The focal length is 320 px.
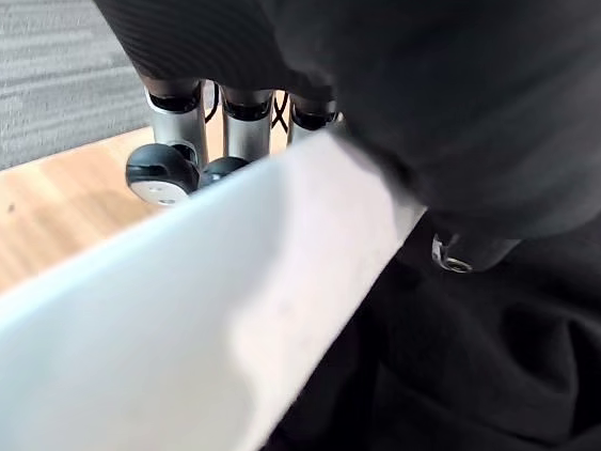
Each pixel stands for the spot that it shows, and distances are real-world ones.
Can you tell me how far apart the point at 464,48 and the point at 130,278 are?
2.31 inches

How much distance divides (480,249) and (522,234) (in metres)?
0.02

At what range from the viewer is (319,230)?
68mm

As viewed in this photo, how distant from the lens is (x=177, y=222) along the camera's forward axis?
0.188 feet

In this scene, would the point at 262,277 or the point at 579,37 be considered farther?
the point at 262,277

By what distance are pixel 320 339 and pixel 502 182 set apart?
0.05 m

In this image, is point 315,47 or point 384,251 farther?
point 384,251

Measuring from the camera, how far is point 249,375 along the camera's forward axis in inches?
2.20

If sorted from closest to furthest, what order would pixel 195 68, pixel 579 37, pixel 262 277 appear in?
pixel 579 37, pixel 262 277, pixel 195 68

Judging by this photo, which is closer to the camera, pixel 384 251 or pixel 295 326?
pixel 295 326

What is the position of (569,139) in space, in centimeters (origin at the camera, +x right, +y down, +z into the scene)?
(4.2, -1.4, 4.8)

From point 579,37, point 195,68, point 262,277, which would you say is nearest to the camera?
point 579,37

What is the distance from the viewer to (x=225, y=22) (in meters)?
0.07

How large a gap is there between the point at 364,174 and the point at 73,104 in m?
1.01

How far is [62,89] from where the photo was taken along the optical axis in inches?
33.50

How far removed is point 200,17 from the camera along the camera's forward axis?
64 mm

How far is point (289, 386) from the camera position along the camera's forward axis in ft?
0.20

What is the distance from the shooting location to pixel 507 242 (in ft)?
0.28

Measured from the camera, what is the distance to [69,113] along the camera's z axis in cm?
83.7

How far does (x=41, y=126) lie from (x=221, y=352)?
99.0 centimetres

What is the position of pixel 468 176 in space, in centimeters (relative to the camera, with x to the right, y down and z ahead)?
(3.1, -0.9, 5.9)

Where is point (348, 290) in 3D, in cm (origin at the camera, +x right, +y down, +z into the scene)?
(1.1, 1.5, 7.5)
